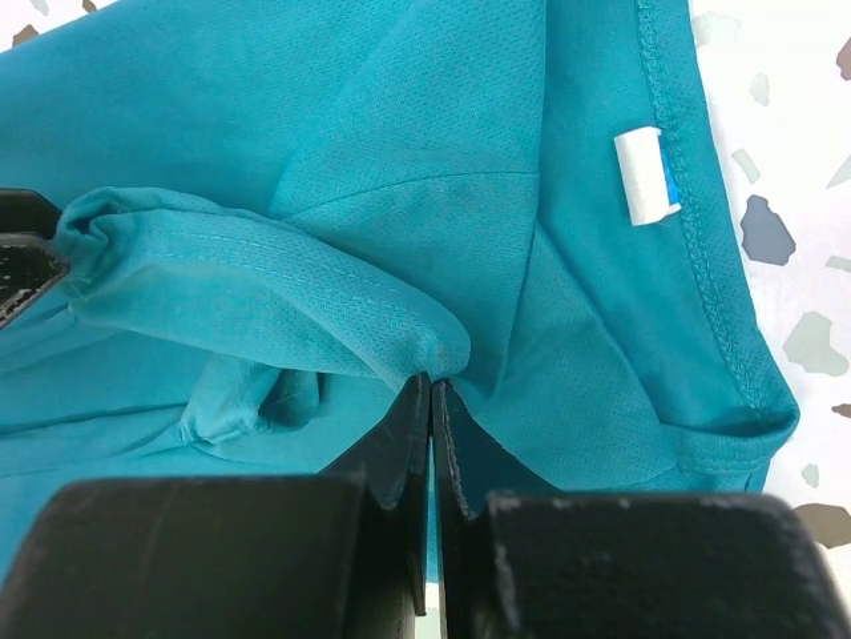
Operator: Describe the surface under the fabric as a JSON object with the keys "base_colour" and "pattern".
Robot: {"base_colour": "white", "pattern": "terrazzo-like grey and brown flecks"}
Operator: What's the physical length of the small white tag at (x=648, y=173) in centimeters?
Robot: It's about 3 cm long.
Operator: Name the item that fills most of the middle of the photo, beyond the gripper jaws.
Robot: a teal garment
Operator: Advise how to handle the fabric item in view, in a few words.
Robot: Pinch a fold and lift gently
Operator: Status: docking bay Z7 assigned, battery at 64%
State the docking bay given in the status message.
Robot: Z7
